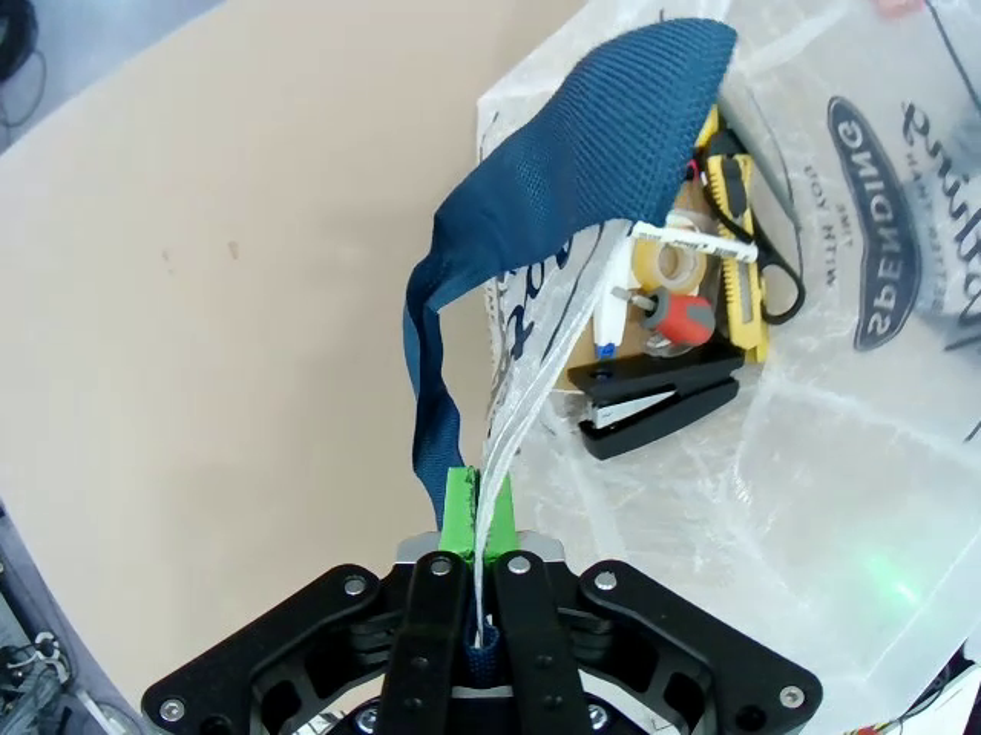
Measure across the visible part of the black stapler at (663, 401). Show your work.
True span ≈ 5.0 cm
Edge pixels: (653, 357), (670, 432)
Apparent span = sqrt((670 - 653)^2 + (432 - 357)^2) = 77 px
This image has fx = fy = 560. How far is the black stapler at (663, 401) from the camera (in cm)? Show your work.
Depth = focal length * true span / apparent span = 560 * 5.0 / 77 = 36.4 cm
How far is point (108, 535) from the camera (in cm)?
40.7
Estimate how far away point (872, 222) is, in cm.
23.8
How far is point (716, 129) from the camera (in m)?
0.306
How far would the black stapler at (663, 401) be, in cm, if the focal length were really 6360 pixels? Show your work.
Depth = focal length * true span / apparent span = 6360 * 5.0 / 77 = 413.0 cm
